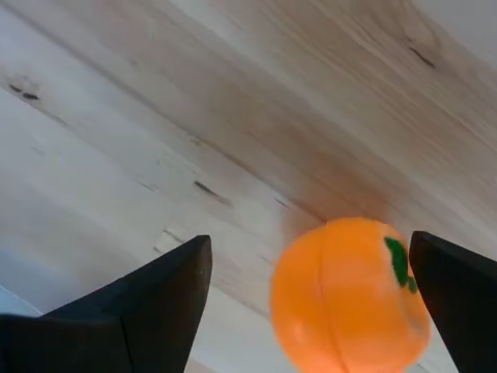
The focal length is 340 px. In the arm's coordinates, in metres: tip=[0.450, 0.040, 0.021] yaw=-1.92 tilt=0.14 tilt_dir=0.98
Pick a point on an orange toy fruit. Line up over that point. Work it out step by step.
Orange toy fruit: at (350, 320)
Spot straight below the gripper: (309, 248)
Error right in the image ≈ 0.012 m
Error up in the image ≈ -0.014 m
Image right, in the arm's axes = (cos(yaw), sin(yaw)) = (cos(-1.92), sin(-1.92)) = (-0.342, -0.940)
Image up, in the arm's axes = (-sin(yaw), cos(yaw)) = (0.940, -0.342)
Move = error right × image right + error up × image up = 0.012 × (-0.342, -0.940) + (-0.014) × (0.940, -0.342) = (-0.017, -0.006) m
Target = tip + move = (0.450, 0.040) + (-0.017, -0.006) = (0.433, 0.034) m
Distance to move = √((-0.017)² + (-0.006)²) = 0.018 m
Already lined up (within 0.02 m)? 0.018 < 0.02, so yes
